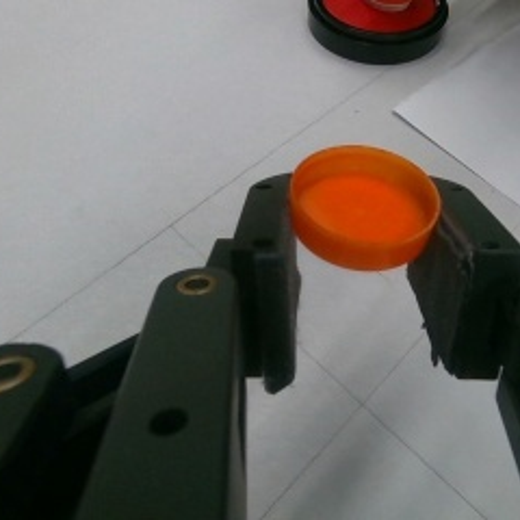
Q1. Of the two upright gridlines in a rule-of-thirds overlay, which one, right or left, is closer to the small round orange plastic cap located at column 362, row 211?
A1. Right

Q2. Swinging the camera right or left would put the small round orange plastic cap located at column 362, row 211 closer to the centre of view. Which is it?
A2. Right

